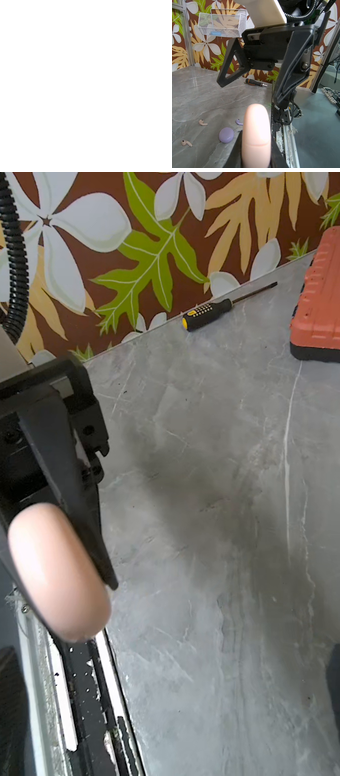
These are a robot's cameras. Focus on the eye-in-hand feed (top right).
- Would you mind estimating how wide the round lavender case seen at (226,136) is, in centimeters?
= 5.0
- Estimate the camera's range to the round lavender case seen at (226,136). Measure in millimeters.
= 309
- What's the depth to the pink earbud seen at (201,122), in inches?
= 14.0
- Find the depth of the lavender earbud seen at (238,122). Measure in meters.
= 0.379
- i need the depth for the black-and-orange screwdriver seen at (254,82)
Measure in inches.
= 25.7
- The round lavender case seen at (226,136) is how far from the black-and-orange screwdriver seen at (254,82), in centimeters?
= 39.2
